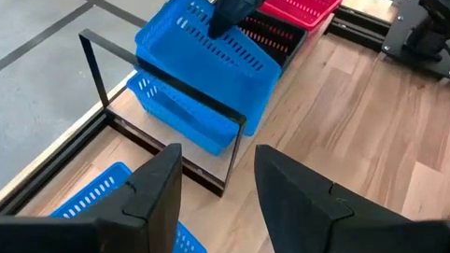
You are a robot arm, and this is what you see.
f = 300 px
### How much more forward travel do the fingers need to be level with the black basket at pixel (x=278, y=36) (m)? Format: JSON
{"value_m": 0.393}

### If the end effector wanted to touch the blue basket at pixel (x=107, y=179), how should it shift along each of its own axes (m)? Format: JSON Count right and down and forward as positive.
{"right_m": -0.120, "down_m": 0.157, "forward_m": 0.222}

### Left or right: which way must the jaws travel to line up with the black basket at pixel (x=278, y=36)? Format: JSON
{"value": "right"}

